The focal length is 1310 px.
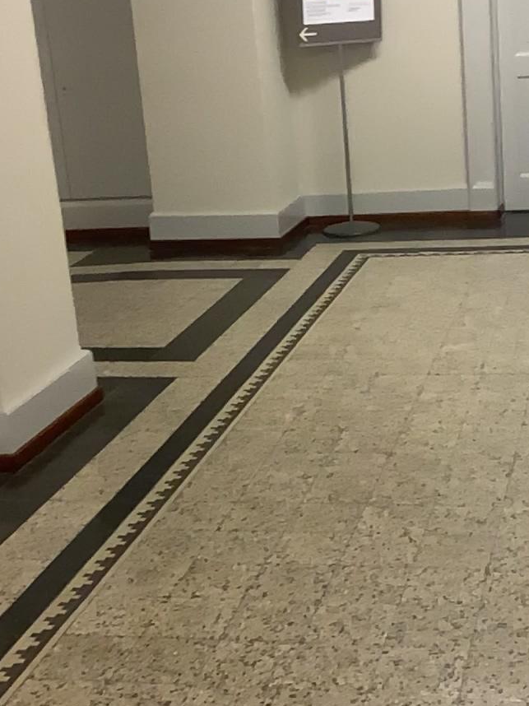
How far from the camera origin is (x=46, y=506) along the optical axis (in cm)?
403

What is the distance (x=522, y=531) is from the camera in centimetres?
355

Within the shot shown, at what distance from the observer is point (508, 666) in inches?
114

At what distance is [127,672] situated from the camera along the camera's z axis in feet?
9.97

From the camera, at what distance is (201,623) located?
3235 millimetres

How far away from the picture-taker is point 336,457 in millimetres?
4173

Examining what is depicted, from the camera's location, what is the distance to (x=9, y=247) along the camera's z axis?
441 centimetres

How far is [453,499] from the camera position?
3781 millimetres
